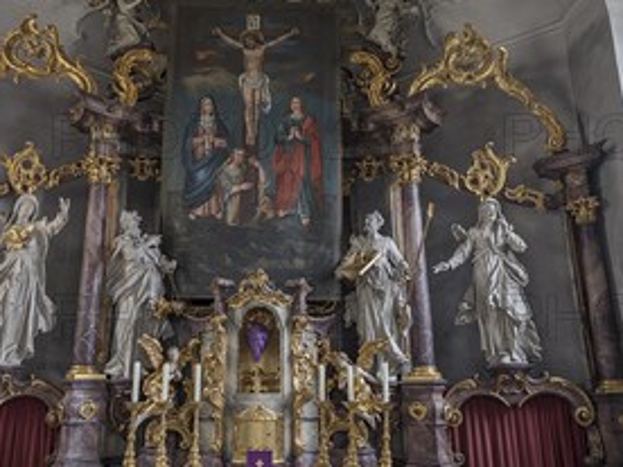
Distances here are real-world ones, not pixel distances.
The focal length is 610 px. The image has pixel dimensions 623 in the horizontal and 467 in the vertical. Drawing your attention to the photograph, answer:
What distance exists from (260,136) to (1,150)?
3420mm

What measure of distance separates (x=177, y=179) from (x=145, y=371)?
7.40ft

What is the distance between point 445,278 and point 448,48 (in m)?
2.92

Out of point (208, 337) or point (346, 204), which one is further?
point (346, 204)

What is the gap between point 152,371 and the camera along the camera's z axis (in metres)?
6.72

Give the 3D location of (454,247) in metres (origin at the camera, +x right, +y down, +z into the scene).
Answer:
(1.83, 0.15, 8.11)

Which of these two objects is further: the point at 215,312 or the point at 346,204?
the point at 346,204

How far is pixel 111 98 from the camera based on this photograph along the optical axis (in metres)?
7.79

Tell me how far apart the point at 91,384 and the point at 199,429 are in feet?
4.10

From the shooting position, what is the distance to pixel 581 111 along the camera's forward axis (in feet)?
25.6

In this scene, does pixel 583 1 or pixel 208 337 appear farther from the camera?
pixel 583 1

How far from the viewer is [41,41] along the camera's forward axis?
724 centimetres

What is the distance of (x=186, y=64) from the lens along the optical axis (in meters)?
7.74

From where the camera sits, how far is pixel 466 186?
7521mm

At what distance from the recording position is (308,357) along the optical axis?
6443 mm

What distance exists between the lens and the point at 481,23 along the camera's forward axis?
29.0 ft

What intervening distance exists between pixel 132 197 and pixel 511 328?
15.9ft

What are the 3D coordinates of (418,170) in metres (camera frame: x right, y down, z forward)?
(1.29, -0.79, 7.56)

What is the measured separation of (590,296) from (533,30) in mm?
3791

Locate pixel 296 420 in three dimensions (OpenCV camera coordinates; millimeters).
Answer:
(-168, 1862, 6268)

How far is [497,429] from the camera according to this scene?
6976 millimetres
